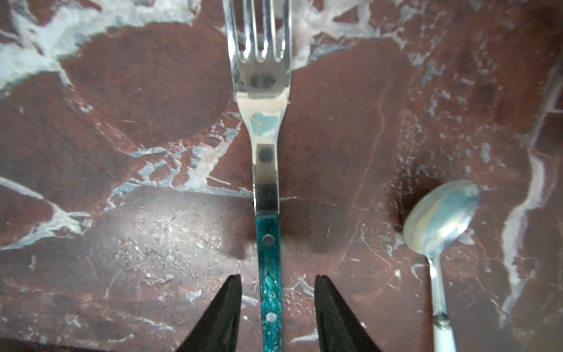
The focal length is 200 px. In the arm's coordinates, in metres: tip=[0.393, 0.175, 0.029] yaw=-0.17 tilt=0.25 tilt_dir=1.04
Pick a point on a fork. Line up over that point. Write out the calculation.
Fork: at (268, 259)
Spot straight below the gripper: (276, 271)
Gap right in the picture ~ -0.004 m
Gap up in the picture ~ 0.007 m
Picture right, in the arm's axes = (cos(yaw), sin(yaw)) = (cos(-0.17), sin(-0.17)) = (0.986, -0.169)
Picture up, in the arm's axes = (-sin(yaw), cos(yaw)) = (0.169, 0.986)
Move = gap right * picture right + gap up * picture up = -0.004 * (0.986, -0.169) + 0.007 * (0.169, 0.986) = (-0.003, 0.008) m
New position = tip + move = (0.393, 0.175) + (-0.003, 0.008) = (0.390, 0.183) m
Length of the move = sqrt((-0.003)**2 + 0.008**2) = 0.009 m
Already lined up (within 0.02 m)? 0.009 < 0.02, so yes
